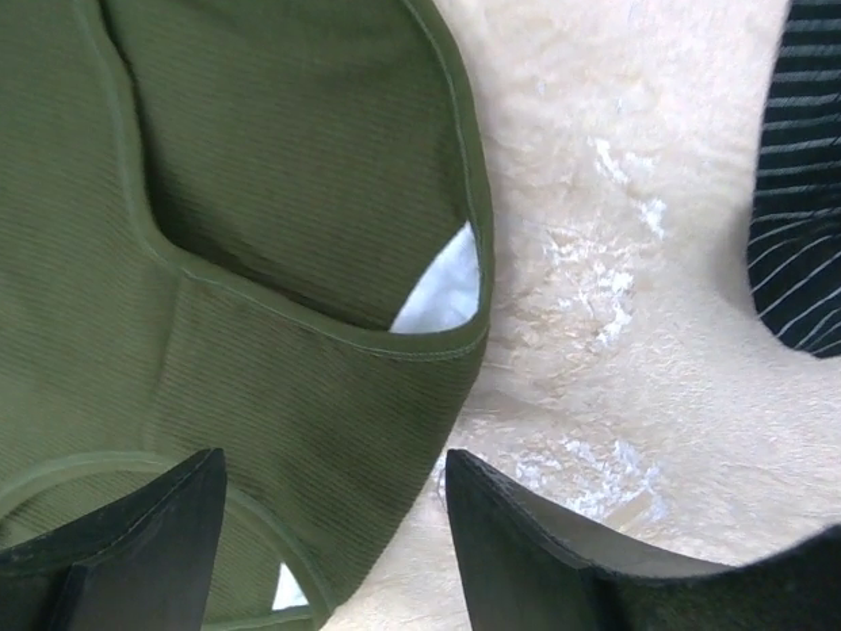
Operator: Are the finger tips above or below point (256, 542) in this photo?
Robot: above
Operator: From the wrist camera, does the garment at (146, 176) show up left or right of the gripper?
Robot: left
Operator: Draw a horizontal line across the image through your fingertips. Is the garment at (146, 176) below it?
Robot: no
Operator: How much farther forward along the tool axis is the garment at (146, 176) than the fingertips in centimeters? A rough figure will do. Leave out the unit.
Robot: 6
